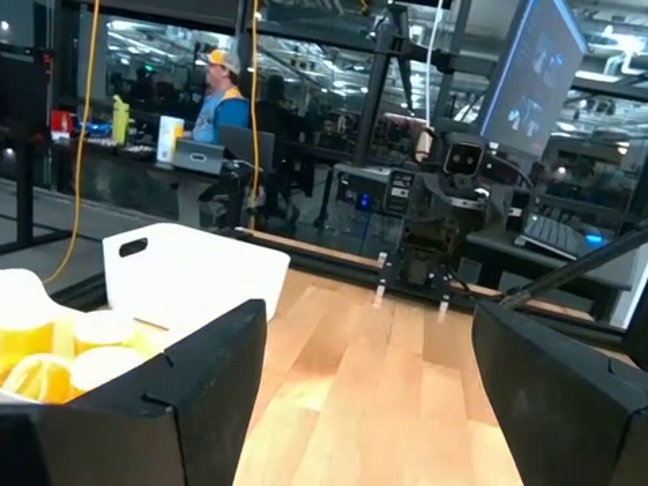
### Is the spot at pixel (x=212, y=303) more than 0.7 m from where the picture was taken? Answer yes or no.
No

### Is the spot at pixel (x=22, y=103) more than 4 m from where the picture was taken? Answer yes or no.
No

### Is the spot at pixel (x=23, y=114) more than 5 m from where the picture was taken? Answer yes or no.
No

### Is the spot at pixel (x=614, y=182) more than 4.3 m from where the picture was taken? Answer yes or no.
No

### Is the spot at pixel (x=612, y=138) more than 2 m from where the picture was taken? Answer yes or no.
Yes

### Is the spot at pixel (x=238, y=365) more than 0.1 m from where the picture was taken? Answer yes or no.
No

